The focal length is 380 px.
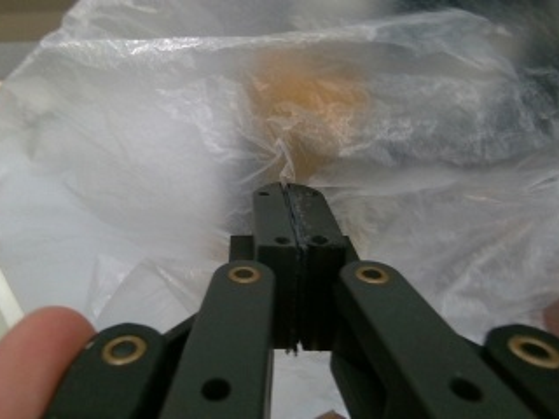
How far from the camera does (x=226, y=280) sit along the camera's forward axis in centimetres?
7.4

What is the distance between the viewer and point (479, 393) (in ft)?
0.17

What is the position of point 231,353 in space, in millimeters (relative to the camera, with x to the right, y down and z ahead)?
(-7, 21, 55)

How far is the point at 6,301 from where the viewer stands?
0.11 metres

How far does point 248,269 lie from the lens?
0.255 ft

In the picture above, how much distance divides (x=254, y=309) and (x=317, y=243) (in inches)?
1.12

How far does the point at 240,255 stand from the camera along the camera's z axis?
0.312 ft

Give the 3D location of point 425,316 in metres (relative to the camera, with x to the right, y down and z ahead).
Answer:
(0.024, 0.018, 0.065)

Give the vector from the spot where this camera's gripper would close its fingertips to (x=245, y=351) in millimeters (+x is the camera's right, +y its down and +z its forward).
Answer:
(-5, 15, -57)

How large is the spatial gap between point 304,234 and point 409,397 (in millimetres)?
44

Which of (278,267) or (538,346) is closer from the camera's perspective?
(538,346)

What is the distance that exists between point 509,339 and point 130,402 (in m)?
0.06

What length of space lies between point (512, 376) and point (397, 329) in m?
0.02

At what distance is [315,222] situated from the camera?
0.10 m

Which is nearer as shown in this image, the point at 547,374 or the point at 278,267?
the point at 547,374

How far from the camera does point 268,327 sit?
6.1 cm

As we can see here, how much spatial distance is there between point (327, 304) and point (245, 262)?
0.88 inches

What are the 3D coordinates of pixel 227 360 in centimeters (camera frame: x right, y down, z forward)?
(-0.7, 2.2, 5.4)

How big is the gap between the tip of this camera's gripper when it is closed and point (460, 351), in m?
0.06

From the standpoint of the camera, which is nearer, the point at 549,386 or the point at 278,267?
the point at 549,386

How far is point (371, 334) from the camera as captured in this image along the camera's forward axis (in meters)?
0.06

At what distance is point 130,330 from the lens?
0.203ft

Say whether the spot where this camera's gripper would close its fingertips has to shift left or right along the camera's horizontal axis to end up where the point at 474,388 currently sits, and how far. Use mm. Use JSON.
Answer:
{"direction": "right", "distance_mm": 25}
